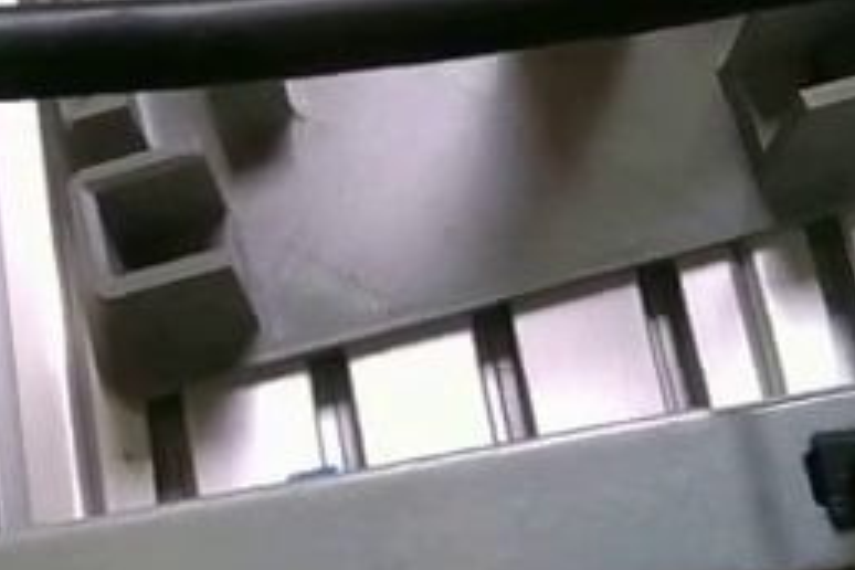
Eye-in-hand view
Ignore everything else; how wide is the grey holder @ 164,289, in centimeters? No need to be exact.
I'd put it at 3 centimeters.
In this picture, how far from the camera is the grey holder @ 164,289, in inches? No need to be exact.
Roughly 11 inches from the viewpoint.
